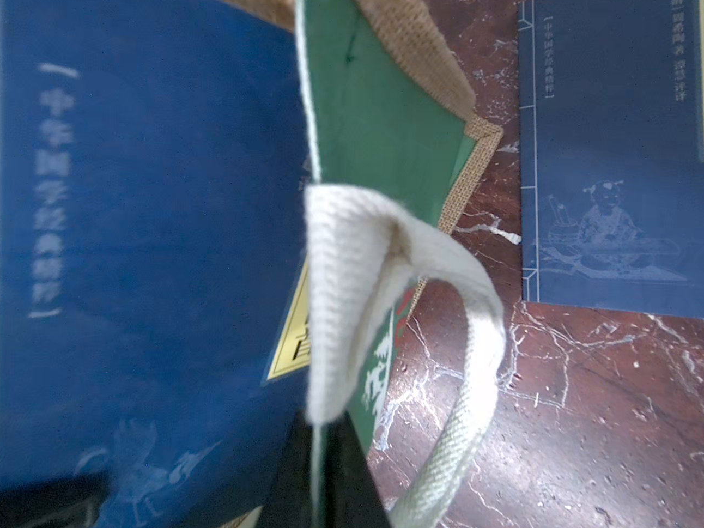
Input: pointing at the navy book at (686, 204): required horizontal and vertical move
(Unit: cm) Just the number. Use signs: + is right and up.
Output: 19.5, 0.6
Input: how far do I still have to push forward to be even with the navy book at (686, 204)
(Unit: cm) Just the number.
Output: 11.8
